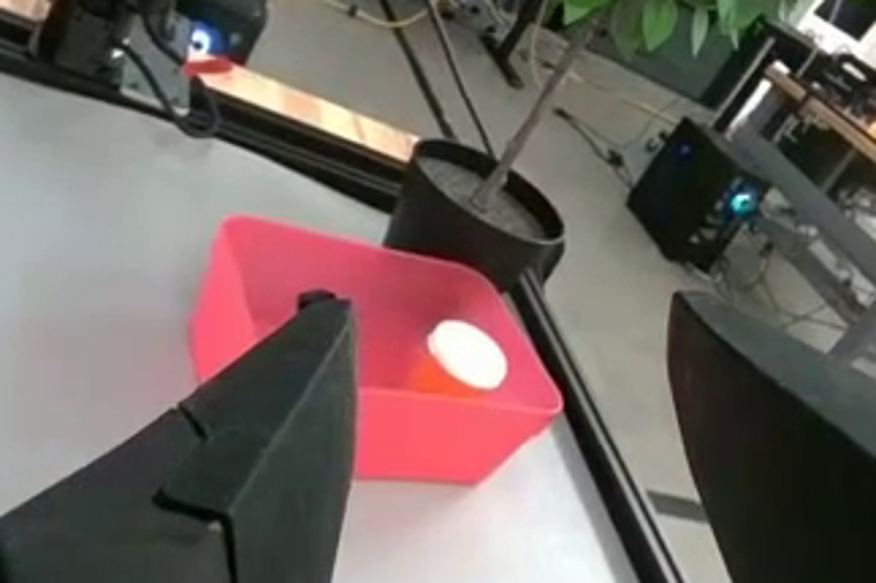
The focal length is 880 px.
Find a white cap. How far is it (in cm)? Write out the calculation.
Location: (465, 348)
Edges: (439, 325), (498, 384)
Apparent size = √((498 - 439)² + (384 - 325)²) = 83 px
Actual size ≈ 4.5 cm
Depth = focal length × actual size / apparent size = 880 × 4.5 / 83 = 47.7 cm
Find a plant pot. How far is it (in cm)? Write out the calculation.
Location: (459, 234)
Edges: (402, 187), (562, 247)
Apparent size = √((562 - 402)² + (247 - 187)²) = 171 px
Actual size ≈ 11.1 cm
Depth = focal length × actual size / apparent size = 880 × 11.1 / 171 = 57.1 cm
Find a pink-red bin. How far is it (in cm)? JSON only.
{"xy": [435, 437], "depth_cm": 44.1}
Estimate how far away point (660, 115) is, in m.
5.284
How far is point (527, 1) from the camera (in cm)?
489.0
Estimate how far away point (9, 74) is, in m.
0.596
